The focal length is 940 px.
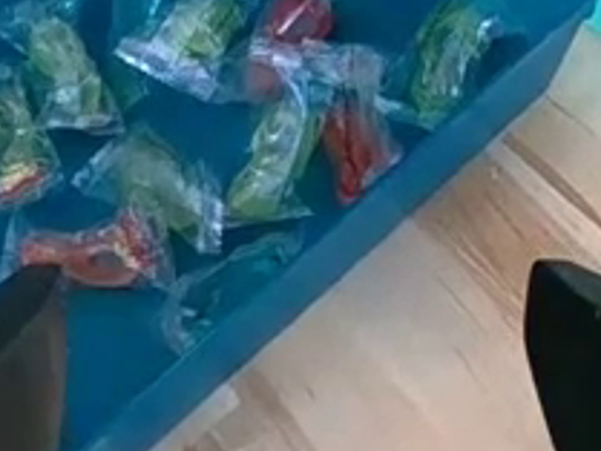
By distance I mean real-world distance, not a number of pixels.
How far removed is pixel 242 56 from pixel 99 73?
64 mm

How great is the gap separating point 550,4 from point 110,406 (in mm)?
210

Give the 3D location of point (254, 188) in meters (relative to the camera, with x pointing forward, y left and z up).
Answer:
(0.333, 0.017, 0.014)

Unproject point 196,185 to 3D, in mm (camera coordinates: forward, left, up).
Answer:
(332, 37, 15)

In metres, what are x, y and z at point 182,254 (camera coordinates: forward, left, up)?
(0.337, 0.043, -0.010)

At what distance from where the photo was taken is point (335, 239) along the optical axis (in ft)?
0.96

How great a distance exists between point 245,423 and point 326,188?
8.7cm

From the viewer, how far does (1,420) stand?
0.268ft

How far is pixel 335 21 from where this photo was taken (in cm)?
36.8

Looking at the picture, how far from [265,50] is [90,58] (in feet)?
0.27

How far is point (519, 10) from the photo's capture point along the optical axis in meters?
0.35

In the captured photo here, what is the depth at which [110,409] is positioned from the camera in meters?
0.33

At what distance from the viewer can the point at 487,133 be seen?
1.080ft

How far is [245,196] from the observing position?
0.33 metres

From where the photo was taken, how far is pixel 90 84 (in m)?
0.36

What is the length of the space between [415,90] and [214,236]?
0.09 meters

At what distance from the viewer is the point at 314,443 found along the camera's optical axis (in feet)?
1.06
